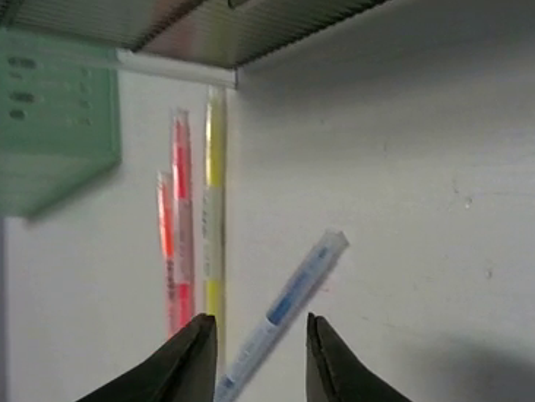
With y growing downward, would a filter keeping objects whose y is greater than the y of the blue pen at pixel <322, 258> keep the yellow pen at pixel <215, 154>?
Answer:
no
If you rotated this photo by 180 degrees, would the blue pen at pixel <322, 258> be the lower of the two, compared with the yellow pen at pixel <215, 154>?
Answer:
no
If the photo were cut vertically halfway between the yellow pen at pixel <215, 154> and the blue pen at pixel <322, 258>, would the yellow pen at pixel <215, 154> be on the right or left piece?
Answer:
left
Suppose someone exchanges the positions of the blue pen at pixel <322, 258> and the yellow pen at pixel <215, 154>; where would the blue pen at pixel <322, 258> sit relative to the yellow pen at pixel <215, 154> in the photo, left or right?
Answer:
left
